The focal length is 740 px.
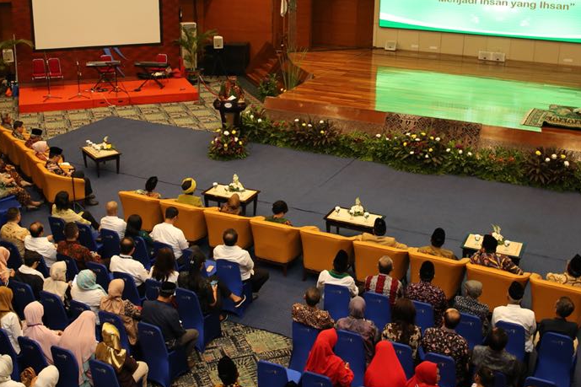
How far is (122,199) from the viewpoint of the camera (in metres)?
9.86

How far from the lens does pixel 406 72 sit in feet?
54.8

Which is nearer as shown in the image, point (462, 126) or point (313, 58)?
point (462, 126)

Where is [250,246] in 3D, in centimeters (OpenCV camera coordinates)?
(-50, 65, 920)

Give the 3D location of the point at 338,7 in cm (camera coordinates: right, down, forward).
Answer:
(126, -491, 1931)

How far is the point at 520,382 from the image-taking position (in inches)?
263

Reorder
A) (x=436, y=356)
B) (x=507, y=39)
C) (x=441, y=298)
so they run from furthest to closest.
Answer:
(x=507, y=39), (x=441, y=298), (x=436, y=356)

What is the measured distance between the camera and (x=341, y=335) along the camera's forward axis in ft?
21.3

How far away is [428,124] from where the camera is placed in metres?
13.1

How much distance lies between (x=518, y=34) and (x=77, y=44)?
10.3 meters

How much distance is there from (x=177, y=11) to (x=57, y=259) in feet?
36.7

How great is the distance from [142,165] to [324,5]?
8879 mm

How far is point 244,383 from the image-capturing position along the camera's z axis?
6992 mm

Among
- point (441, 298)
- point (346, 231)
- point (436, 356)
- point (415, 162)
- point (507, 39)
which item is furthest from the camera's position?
point (507, 39)

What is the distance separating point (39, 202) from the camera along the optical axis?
10.8 metres

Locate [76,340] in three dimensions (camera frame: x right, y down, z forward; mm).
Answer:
(-1786, 1217, 6209)

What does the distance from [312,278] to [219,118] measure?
7257 millimetres

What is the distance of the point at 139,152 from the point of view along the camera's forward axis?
521 inches

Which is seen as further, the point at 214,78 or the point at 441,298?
the point at 214,78

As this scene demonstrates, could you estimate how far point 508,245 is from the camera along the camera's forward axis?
905 centimetres

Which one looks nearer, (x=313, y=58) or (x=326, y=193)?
(x=326, y=193)

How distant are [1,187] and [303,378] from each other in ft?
20.3

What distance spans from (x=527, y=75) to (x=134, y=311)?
1231 centimetres
